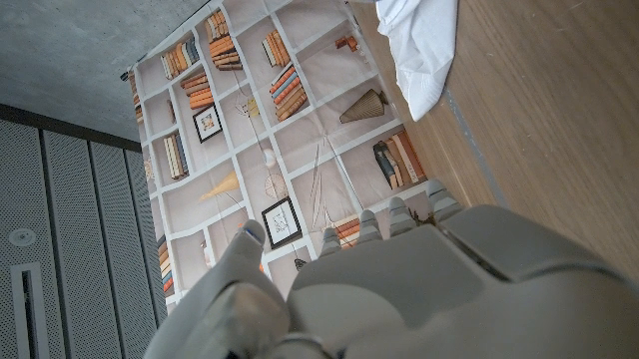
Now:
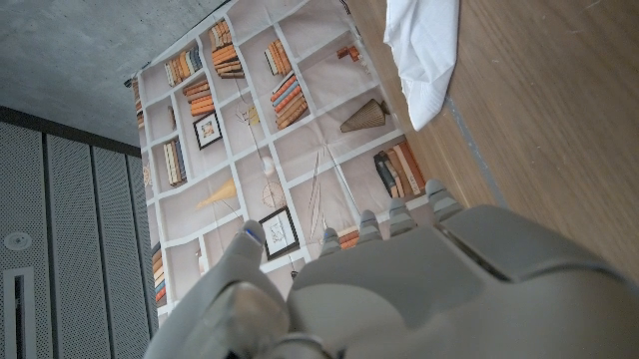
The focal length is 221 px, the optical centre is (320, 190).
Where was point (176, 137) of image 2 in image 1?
[176, 130]
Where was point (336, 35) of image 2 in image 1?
[334, 25]
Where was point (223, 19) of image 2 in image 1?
[218, 9]
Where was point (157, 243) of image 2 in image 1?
[162, 236]
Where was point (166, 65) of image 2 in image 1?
[162, 57]
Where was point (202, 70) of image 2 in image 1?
[199, 62]
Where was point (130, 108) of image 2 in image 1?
[127, 102]
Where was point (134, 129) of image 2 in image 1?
[132, 123]
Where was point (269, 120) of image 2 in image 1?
[268, 112]
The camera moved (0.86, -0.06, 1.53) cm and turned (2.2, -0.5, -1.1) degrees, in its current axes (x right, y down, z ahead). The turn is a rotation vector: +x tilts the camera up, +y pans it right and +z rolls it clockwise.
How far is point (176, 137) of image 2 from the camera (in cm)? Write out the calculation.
In image 1: (176, 130)
Lens distortion: small
Without the rotation = (176, 130) rotated by (-2.2, 0.5, 1.1) degrees = (181, 137)
Parallax in x = 181 - 176 = 5 px, too small to triangulate
Depth: about 76.9 cm
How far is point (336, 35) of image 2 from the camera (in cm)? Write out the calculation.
In image 1: (334, 25)
Lens distortion: small, but non-square pixels can throw off triangulation
Depth: about 66.3 cm
